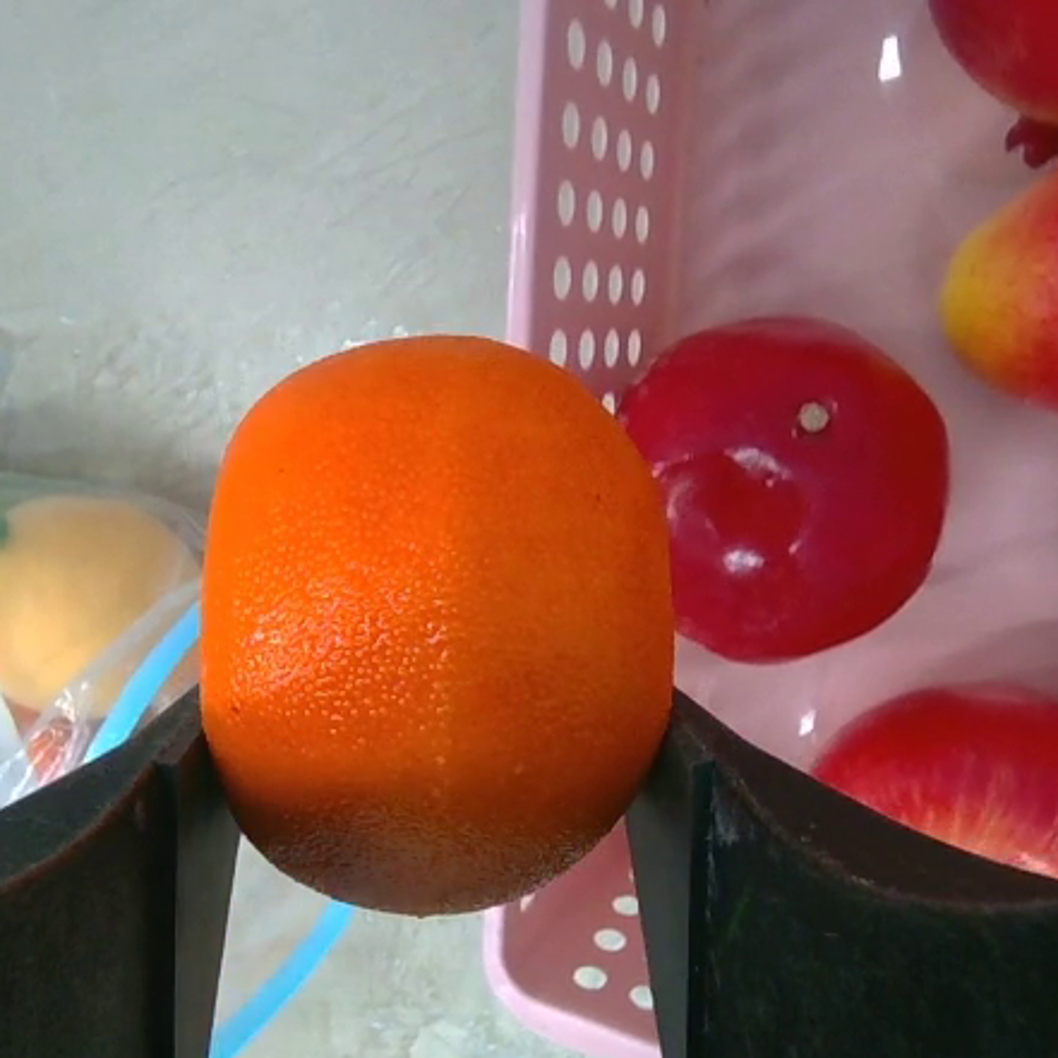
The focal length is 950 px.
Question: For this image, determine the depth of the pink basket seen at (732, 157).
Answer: 0.239 m

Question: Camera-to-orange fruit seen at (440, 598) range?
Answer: 0.110 m

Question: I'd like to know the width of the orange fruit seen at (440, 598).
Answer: 0.060 m

